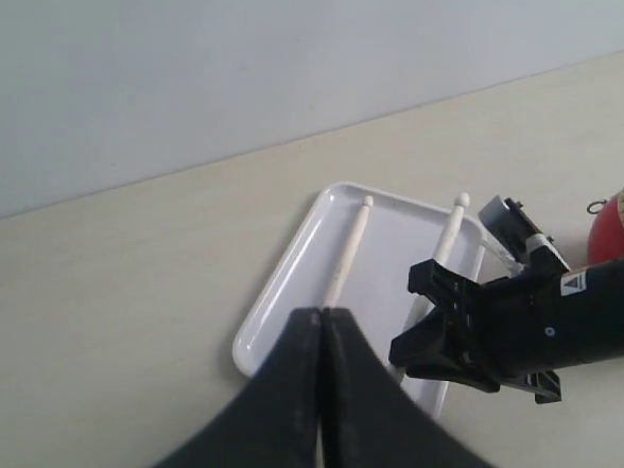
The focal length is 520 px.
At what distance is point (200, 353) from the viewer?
509 millimetres

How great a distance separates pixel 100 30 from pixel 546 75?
611 millimetres

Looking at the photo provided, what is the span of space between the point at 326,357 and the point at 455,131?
649mm

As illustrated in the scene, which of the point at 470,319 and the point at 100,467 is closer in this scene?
the point at 470,319

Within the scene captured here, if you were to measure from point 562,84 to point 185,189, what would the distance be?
1.822 feet

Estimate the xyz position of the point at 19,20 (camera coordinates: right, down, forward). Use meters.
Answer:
(-0.264, -0.193, 0.471)

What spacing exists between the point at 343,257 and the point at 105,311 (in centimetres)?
25.1

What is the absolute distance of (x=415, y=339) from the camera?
33.8 cm

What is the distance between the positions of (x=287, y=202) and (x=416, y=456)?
22.32 inches

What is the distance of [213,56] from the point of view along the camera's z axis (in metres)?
0.57

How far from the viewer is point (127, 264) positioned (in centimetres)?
58.0

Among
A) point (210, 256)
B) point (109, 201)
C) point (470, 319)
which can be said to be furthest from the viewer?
point (109, 201)

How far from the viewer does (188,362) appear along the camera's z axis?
0.50 metres

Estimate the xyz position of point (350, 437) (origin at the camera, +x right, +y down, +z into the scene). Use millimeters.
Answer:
(5, 27, 71)

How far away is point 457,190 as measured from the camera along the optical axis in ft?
2.05

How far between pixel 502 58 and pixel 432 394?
49.0cm

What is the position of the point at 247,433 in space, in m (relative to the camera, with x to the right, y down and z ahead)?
(-0.008, 0.026, 0.071)

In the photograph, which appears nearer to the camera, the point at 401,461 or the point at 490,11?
the point at 401,461

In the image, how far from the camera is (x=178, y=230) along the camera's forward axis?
60.7 cm

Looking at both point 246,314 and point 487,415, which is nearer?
point 487,415

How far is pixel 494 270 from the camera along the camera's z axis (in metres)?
0.55

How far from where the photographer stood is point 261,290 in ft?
1.80

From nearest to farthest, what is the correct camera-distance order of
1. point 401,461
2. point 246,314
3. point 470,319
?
point 401,461 < point 470,319 < point 246,314
